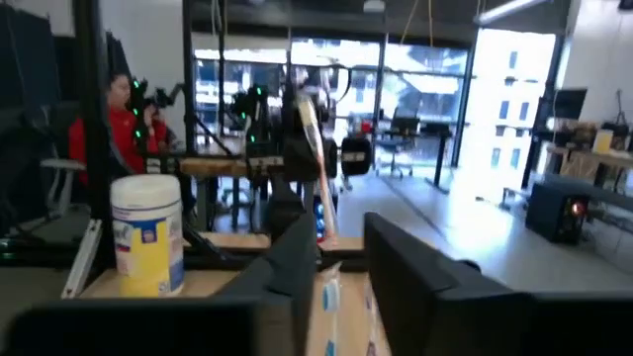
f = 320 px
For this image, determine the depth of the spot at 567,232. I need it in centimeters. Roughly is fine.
279 centimeters
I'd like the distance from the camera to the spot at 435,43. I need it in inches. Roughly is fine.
177 inches
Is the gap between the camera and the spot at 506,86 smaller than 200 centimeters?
no
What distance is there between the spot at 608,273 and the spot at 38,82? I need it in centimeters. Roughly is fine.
479 centimeters
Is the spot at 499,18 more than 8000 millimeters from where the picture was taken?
no
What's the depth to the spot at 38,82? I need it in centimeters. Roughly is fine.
275 centimeters
